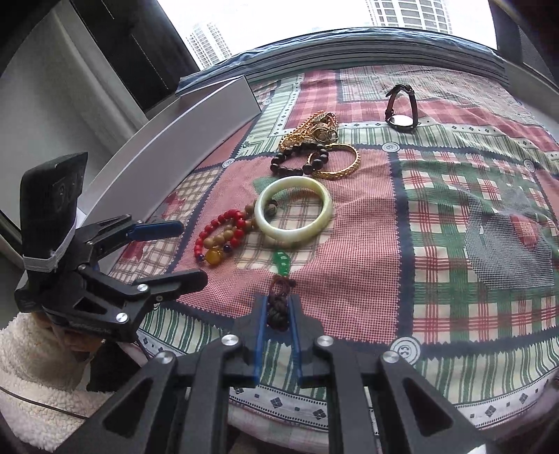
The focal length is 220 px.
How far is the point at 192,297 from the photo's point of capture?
0.644 feet

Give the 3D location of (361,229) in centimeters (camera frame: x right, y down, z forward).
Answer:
(7.6, -1.1, 18.4)

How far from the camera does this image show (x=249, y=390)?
13.7 cm

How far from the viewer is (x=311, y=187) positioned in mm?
220

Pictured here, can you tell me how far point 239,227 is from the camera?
0.221 m

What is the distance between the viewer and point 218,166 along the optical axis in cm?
33.4

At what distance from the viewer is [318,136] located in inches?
10.77

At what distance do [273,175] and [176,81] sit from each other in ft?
3.033

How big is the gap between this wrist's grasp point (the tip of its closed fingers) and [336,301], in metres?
0.053

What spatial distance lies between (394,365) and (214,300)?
6.34 inches

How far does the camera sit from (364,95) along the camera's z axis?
32.7cm

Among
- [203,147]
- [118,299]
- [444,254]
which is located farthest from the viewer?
[203,147]

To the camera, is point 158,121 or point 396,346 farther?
point 158,121

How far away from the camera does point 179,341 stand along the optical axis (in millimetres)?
181

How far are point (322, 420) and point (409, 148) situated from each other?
11.63 inches

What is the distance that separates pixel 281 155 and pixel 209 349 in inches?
10.35

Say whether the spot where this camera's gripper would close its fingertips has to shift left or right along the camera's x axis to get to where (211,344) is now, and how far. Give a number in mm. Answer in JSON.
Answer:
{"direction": "left", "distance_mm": 26}

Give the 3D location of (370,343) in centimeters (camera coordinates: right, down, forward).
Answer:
(6.7, 7.2, 12.9)

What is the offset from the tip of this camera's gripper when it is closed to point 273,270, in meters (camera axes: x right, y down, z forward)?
(-0.003, -0.012, 0.053)

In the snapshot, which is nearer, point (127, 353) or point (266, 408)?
point (266, 408)

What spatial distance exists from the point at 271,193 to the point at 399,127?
8.30 inches

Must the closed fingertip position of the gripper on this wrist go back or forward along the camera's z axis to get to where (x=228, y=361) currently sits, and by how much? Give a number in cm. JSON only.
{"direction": "back", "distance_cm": 6.0}

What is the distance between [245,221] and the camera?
0.224 meters

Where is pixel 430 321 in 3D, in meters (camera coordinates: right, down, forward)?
(0.113, 0.058, 0.120)

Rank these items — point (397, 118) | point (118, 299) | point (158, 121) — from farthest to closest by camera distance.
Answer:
point (158, 121) → point (397, 118) → point (118, 299)

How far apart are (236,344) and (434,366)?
135 mm
